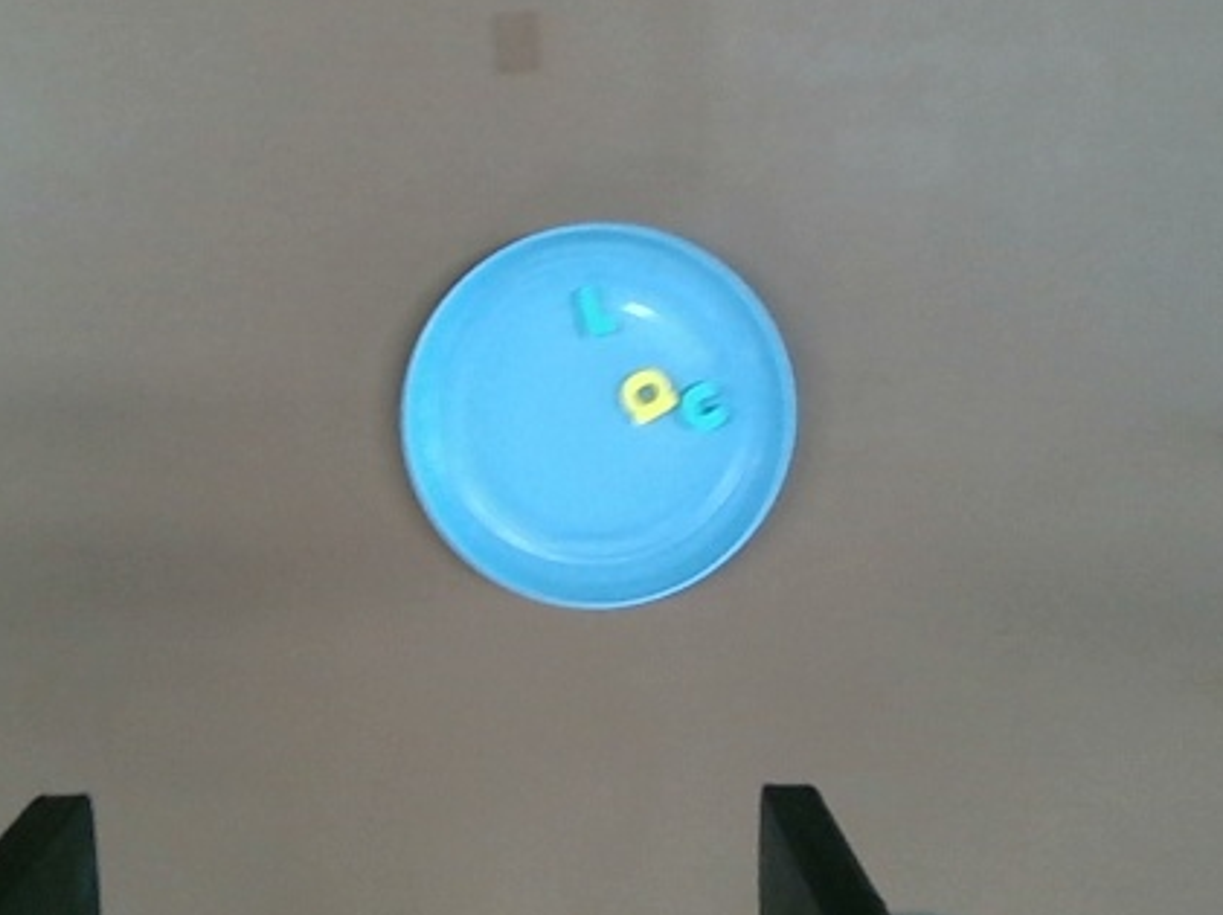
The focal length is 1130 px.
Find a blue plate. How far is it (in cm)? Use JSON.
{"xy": [596, 408], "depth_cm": 58.7}
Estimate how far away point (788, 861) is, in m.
0.13
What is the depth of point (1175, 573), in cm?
60.8
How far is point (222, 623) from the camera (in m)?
0.61
